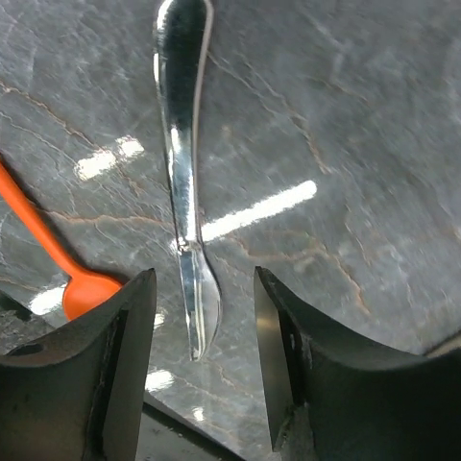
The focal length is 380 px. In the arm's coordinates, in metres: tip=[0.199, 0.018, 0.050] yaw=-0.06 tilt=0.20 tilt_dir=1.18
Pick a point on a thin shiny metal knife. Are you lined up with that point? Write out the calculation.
Thin shiny metal knife: at (181, 31)
Where the gripper would land: (198, 213)
Error right in the picture ≈ -0.005 m
Error up in the picture ≈ 0.081 m
Picture right, in the arm's axes = (cos(yaw), sin(yaw)) = (cos(-0.06), sin(-0.06)) = (0.998, -0.060)
Picture up, in the arm's axes = (-sin(yaw), cos(yaw)) = (0.060, 0.998)
Move = error right × picture right + error up × picture up = -0.005 × (0.998, -0.060) + 0.081 × (0.060, 0.998) = (0.000, 0.081) m
Target = tip + move = (0.199, 0.018) + (0.000, 0.081) = (0.199, 0.099) m
Distance to move = √(0.000² + 0.081²) = 0.081 m
Lined up (within 0.02 m)? 0.081 ≥ 0.02, so no
